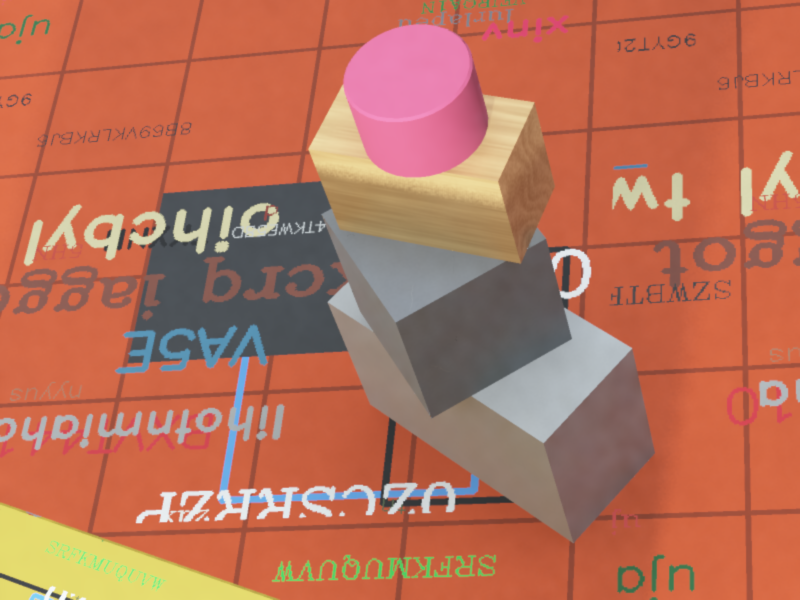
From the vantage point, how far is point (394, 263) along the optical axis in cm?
50.5

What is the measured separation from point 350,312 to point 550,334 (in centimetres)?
6.3

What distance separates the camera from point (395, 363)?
0.541 meters

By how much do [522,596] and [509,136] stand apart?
14.5cm

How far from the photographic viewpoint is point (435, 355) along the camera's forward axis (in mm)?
510

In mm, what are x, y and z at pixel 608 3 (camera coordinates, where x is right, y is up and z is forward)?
(74, 105, 685)

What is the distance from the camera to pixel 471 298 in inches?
19.74

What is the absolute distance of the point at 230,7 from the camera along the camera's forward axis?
2.387ft

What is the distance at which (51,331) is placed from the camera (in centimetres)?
65.0

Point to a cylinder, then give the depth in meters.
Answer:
[416, 100], 0.462 meters

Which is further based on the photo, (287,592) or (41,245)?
(41,245)

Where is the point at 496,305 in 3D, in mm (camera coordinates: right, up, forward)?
(25, -1, 508)

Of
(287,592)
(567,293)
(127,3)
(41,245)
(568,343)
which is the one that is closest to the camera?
(568,343)

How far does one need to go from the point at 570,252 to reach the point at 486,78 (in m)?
0.086

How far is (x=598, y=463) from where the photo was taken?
0.545 metres

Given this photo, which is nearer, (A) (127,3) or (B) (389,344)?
(B) (389,344)

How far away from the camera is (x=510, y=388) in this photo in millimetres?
529

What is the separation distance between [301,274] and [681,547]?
16.5 centimetres
